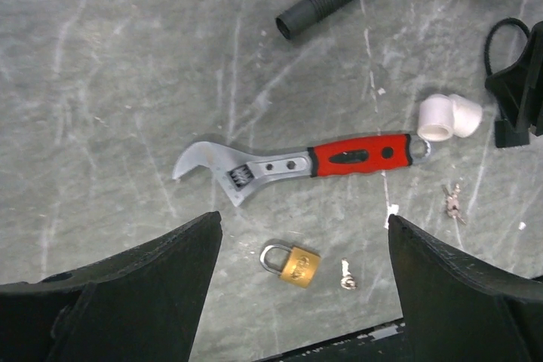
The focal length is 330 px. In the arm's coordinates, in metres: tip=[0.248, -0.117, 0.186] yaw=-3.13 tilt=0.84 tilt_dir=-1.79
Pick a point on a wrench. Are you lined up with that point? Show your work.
Wrench: pixel (298, 162)
Going straight down, the gripper lands at: (267, 187)
Offset right in the image ≈ 0.029 m
Offset up in the image ≈ 0.025 m
Image right, in the arm's axes = (cos(yaw), sin(yaw)) = (cos(-3.13), sin(-3.13)) = (-1.000, -0.012)
Image up, in the arm's axes = (-sin(yaw), cos(yaw)) = (0.012, -1.000)
Move = offset right * image right + offset up * image up = 0.029 * (-1.000, -0.012) + 0.025 * (0.012, -1.000) = (-0.029, -0.025) m
Goal = tip + move = (0.248, -0.117) + (-0.029, -0.025) = (0.219, -0.142) m
Distance to move = sqrt((-0.029)^2 + (-0.025)^2) = 0.038 m
Lined up (within 0.02 m)? 0.038 >= 0.02, so no
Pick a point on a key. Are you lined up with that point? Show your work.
Key: pixel (346, 275)
Going straight down, the gripper lands at: (267, 187)
Offset right in the image ≈ 0.086 m
Offset up in the image ≈ -0.097 m
Image right, in the arm's axes = (cos(yaw), sin(yaw)) = (cos(-3.13), sin(-3.13)) = (-1.000, -0.012)
Image up, in the arm's axes = (-sin(yaw), cos(yaw)) = (0.012, -1.000)
Move = offset right * image right + offset up * image up = 0.086 * (-1.000, -0.012) + (-0.097) * (0.012, -1.000) = (-0.087, 0.096) m
Goal = tip + move = (0.248, -0.117) + (-0.087, 0.096) = (0.161, -0.021) m
Distance to move = sqrt((-0.087)^2 + 0.096^2) = 0.130 m
Lined up (within 0.02 m)? 0.130 >= 0.02, so no
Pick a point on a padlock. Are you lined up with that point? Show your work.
Padlock: pixel (292, 265)
Going straight down, the gripper lands at: (267, 187)
Offset right in the image ≈ 0.024 m
Offset up in the image ≈ -0.078 m
Image right, in the arm's axes = (cos(yaw), sin(yaw)) = (cos(-3.13), sin(-3.13)) = (-1.000, -0.012)
Image up, in the arm's axes = (-sin(yaw), cos(yaw)) = (0.012, -1.000)
Move = offset right * image right + offset up * image up = 0.024 * (-1.000, -0.012) + (-0.078) * (0.012, -1.000) = (-0.025, 0.078) m
Goal = tip + move = (0.248, -0.117) + (-0.025, 0.078) = (0.223, -0.039) m
Distance to move = sqrt((-0.025)^2 + 0.078^2) = 0.082 m
Lined up (within 0.02 m)? 0.082 >= 0.02, so no
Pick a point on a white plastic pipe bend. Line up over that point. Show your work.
White plastic pipe bend: pixel (450, 117)
Going straight down, the gripper lands at: (267, 187)
Offset right in the image ≈ 0.171 m
Offset up in the image ≈ 0.069 m
Image right, in the arm's axes = (cos(yaw), sin(yaw)) = (cos(-3.13), sin(-3.13)) = (-1.000, -0.012)
Image up, in the arm's axes = (-sin(yaw), cos(yaw)) = (0.012, -1.000)
Move = offset right * image right + offset up * image up = 0.171 * (-1.000, -0.012) + 0.069 * (0.012, -1.000) = (-0.170, -0.071) m
Goal = tip + move = (0.248, -0.117) + (-0.170, -0.071) = (0.078, -0.188) m
Distance to move = sqrt((-0.170)^2 + (-0.071)^2) = 0.184 m
Lined up before moving (within 0.02 m)? 0.184 >= 0.02, so no
